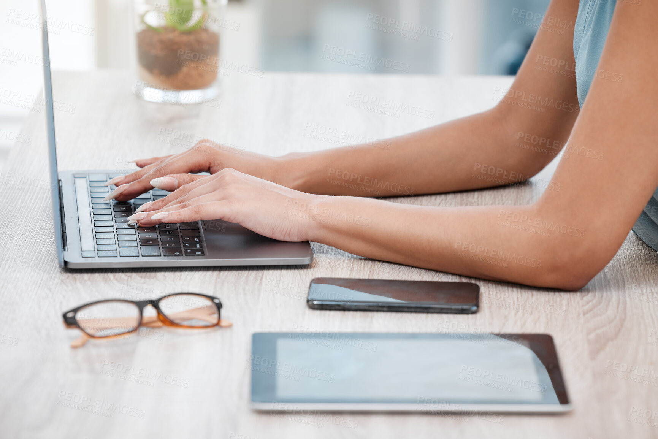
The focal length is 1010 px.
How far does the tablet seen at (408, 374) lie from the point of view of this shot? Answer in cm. 78.3
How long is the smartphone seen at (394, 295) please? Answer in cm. 14.8
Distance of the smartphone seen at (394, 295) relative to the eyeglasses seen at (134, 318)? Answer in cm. 22.4
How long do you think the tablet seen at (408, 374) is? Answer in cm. 23.9
